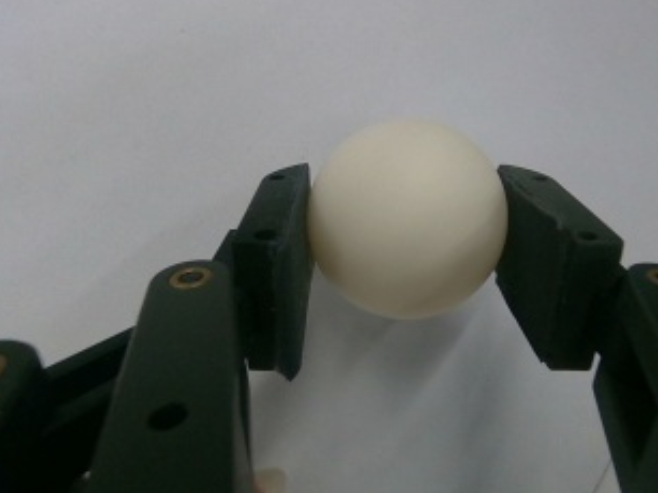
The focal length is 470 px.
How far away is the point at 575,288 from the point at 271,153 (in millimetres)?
87

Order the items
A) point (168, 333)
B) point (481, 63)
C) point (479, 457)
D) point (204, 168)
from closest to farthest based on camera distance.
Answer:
point (168, 333)
point (479, 457)
point (204, 168)
point (481, 63)

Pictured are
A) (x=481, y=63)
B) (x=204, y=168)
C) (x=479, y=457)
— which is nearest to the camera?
(x=479, y=457)

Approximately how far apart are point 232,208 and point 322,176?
0.039 meters

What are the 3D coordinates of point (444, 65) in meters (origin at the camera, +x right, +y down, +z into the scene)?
(0.038, -0.060, 0.150)

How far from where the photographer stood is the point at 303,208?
9.9cm

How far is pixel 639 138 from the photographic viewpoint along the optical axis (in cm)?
14.6

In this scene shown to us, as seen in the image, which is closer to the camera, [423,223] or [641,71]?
[423,223]

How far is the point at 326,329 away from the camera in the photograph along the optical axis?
0.378 ft

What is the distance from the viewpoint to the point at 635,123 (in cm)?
14.9

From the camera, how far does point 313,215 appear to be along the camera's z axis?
0.094 m

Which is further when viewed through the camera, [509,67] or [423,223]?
[509,67]

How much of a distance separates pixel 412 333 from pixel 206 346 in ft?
0.212

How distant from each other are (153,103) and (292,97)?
0.039 m

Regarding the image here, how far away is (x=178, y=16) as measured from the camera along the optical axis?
0.148 m

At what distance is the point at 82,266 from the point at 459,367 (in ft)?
0.311

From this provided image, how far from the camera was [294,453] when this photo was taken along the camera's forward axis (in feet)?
0.342

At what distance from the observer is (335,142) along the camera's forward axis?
0.444 ft

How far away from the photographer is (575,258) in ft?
0.243

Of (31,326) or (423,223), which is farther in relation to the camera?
(31,326)

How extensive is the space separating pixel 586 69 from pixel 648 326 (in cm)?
12.7

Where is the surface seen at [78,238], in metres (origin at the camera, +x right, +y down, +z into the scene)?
(-0.061, -0.002, 0.119)

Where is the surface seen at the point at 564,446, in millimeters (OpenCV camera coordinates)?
(58, 49, 108)
